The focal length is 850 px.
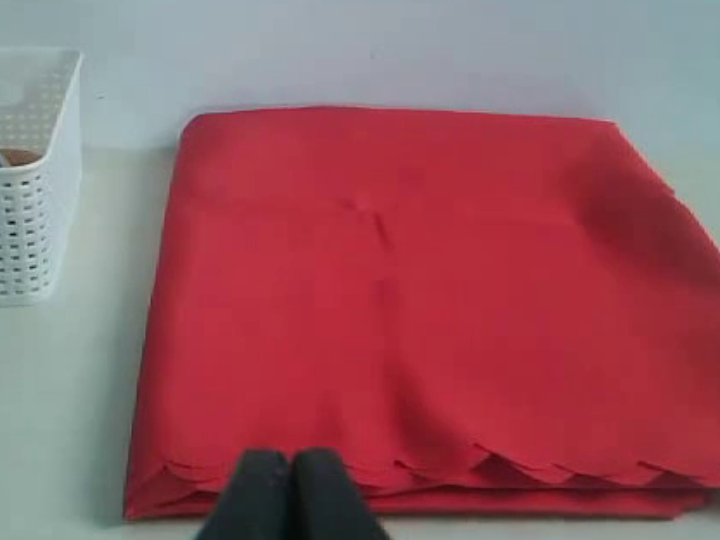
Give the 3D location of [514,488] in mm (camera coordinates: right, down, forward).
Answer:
(66, 94, 375)

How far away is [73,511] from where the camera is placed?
347mm

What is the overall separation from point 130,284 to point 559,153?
0.330 m

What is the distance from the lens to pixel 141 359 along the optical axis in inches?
17.33

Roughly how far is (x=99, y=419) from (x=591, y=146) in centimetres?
42.3

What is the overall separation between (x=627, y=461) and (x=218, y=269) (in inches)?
9.31

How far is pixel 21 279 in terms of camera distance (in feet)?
1.529

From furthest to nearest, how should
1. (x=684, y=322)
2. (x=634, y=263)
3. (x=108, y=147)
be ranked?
(x=108, y=147) > (x=634, y=263) > (x=684, y=322)

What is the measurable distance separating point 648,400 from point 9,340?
12.82 inches

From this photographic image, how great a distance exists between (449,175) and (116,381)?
0.964 ft

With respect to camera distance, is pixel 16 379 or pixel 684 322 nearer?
pixel 16 379

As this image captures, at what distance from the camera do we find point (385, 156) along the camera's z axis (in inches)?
24.63

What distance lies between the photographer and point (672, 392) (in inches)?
16.86

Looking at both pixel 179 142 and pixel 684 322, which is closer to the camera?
pixel 684 322

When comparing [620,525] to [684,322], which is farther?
[684,322]

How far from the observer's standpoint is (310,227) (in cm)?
54.4

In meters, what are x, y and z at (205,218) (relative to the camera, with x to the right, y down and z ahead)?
(-0.098, -0.032, 0.532)

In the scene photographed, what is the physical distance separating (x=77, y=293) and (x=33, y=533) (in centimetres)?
18.3

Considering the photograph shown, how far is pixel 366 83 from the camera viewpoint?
0.665 m

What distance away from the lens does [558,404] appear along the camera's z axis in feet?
1.352

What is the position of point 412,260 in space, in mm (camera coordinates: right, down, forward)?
(32, -6, 522)

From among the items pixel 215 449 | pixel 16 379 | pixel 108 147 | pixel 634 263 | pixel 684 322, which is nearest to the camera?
pixel 215 449

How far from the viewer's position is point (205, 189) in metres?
0.563
